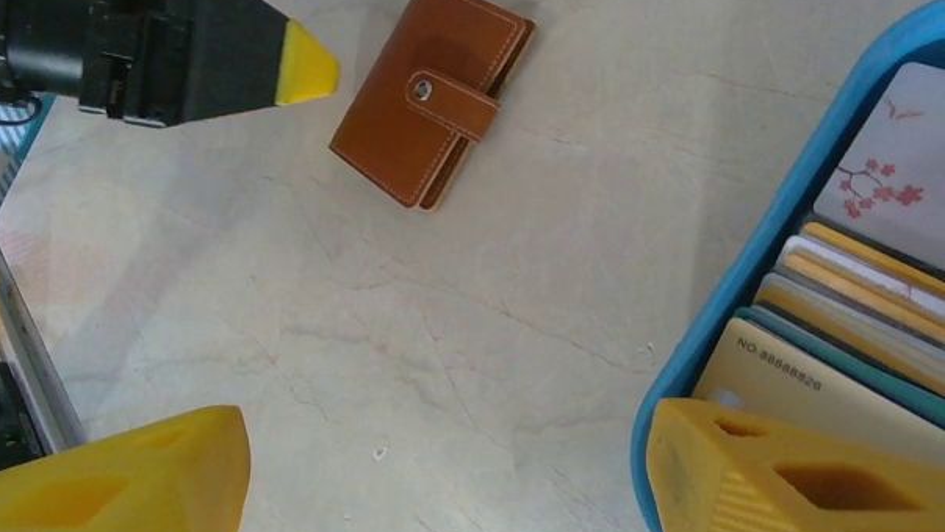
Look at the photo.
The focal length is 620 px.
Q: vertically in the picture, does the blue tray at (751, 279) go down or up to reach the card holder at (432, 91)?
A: up
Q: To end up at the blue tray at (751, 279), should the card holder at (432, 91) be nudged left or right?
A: right
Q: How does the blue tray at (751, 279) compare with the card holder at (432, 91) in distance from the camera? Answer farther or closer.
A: closer
